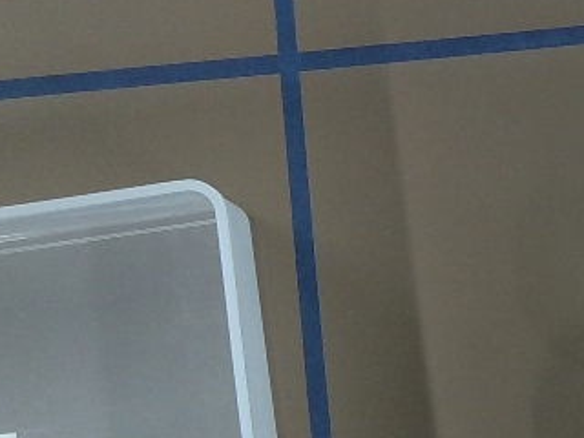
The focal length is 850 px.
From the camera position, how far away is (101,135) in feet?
1.453

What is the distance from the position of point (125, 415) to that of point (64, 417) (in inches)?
1.16

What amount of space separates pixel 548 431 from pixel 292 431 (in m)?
0.127

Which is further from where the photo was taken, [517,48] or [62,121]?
[62,121]

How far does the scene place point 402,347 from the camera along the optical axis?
428 mm

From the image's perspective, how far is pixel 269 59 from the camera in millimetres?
433

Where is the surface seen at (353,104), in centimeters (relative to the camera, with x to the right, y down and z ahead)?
(3.1, -5.8, 42.8)

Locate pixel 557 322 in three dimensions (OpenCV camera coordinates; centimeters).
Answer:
(13.3, 5.2, 41.9)

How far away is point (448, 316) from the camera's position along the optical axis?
425 mm

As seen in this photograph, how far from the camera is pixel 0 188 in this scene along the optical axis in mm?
449

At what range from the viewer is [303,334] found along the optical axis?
17.06 inches

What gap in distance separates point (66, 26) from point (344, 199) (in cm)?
16.6

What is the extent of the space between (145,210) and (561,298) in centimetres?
21.2

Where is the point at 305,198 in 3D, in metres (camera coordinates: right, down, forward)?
(0.007, -0.011, 0.432)

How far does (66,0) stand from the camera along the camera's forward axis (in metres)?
0.443

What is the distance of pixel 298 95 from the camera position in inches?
16.98

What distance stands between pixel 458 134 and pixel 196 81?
5.35 inches

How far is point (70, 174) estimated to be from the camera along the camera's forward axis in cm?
44.5

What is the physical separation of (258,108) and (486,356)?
0.170m
